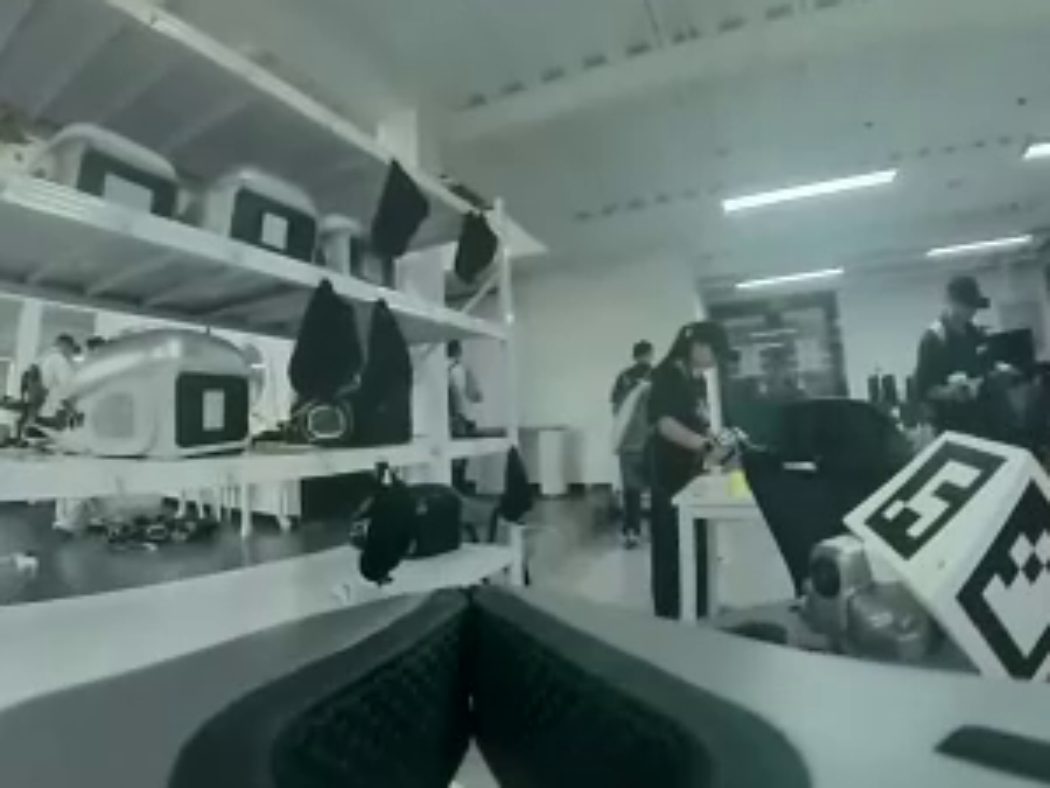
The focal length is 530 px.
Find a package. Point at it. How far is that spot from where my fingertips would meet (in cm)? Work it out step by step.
Where the fingertips would meet: at (489, 582), depth ~ 11.0 cm
Package: at (253, 208), depth ~ 113.3 cm
Ahead = object depth - fingertip depth = 113.3 - 11.0 = 102.3 cm
Right of the fingertips ~ -45.8 cm
Down from the fingertips ~ -35.1 cm
Straight-line distance = sqrt(ahead**2 + right**2 + down**2) = sqrt(102.3**2 + (-45.8)**2 + (-35.1)**2) = 117.5 cm
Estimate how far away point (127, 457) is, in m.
0.845
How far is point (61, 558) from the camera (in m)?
2.529
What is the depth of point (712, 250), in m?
5.315
